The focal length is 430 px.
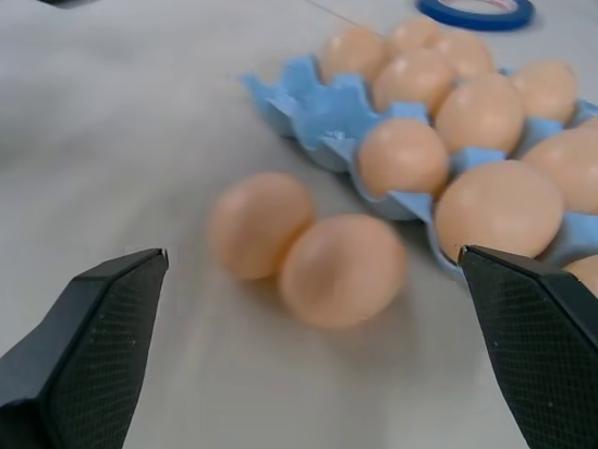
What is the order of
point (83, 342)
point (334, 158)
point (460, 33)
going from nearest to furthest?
point (83, 342) < point (334, 158) < point (460, 33)

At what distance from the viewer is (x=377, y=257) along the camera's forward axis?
14.7 centimetres

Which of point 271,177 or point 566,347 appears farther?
point 271,177

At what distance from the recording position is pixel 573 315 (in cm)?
6.6

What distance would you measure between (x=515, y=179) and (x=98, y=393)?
0.482 feet

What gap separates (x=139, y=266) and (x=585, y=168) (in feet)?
0.57

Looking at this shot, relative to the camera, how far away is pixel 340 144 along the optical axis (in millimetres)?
195

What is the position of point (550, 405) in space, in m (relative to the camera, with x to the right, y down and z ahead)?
(0.040, 0.029, 0.069)

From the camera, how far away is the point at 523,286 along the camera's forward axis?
77 mm

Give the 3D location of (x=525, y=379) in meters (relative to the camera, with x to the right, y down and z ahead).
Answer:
(0.040, 0.028, 0.076)

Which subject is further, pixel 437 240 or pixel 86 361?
pixel 437 240

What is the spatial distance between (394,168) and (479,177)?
1.30 inches

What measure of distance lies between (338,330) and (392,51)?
0.20 meters

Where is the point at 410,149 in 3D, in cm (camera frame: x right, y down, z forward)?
(4.5, -3.1, 17.7)

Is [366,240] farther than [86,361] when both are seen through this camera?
Yes

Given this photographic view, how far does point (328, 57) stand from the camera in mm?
264

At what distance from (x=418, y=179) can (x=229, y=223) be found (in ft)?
0.26

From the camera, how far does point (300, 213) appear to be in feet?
0.54

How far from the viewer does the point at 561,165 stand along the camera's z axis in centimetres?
17.6

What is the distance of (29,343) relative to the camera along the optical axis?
0.06 meters

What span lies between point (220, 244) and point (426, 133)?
0.10m

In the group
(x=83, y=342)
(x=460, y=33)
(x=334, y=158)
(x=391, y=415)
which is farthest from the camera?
(x=460, y=33)

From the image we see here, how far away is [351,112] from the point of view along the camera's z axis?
0.778 ft
